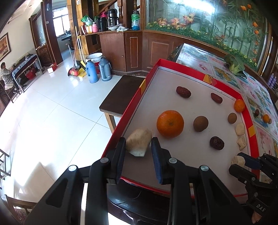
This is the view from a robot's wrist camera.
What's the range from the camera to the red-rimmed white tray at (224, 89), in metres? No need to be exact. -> Around 0.22 m.
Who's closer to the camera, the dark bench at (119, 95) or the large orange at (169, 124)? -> The large orange.
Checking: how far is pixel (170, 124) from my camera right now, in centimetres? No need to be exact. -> Around 12 cm.
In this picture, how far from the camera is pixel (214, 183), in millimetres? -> Around 46 mm.
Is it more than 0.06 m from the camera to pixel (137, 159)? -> Yes.
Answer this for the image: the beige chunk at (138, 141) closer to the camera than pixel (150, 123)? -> Yes.
